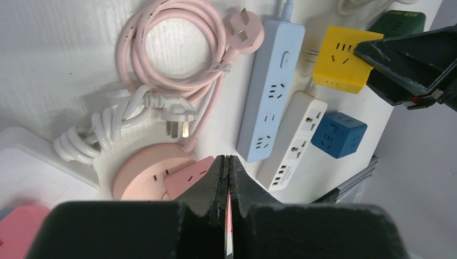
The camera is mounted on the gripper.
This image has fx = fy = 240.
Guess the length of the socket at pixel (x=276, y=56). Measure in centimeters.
I make the socket at pixel (x=276, y=56) about 17.1 centimeters.
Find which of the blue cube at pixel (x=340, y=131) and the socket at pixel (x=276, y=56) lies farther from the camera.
the blue cube
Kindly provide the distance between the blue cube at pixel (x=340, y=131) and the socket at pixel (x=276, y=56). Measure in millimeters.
Roughly 202 millimeters.
